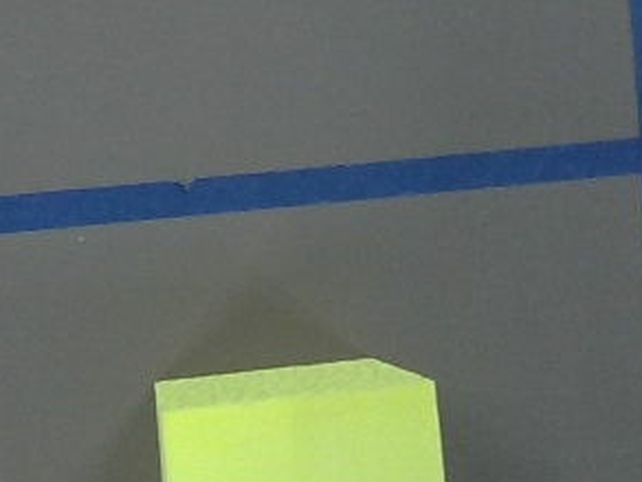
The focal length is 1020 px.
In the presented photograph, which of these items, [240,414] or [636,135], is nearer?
[240,414]

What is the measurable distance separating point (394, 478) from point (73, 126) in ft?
0.407

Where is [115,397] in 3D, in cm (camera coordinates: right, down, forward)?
(-5.5, 4.2, 26.8)

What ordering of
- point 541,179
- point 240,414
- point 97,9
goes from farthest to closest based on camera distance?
point 541,179 → point 97,9 → point 240,414

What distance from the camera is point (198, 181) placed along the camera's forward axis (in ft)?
0.891

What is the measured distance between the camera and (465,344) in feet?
0.935

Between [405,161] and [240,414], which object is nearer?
[240,414]

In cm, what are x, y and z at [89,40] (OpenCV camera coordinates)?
(-6.1, -5.3, 26.6)

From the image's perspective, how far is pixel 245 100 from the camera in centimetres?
27.4

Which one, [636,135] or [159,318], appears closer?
[159,318]

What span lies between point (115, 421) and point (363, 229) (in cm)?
8.5

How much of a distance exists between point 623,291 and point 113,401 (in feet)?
0.473

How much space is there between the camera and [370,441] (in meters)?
0.216

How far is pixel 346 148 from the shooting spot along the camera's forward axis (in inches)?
10.99

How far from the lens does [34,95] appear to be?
26.4 cm

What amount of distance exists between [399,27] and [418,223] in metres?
0.053

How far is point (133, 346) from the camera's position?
0.269 metres

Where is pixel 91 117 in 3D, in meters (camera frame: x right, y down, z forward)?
(-0.061, -0.033, 0.267)

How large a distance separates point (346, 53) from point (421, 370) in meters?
0.089

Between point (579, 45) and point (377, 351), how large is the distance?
0.101 m

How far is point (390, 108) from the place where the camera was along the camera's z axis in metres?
0.281

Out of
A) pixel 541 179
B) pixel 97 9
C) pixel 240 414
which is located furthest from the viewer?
pixel 541 179

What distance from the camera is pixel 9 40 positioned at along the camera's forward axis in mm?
263
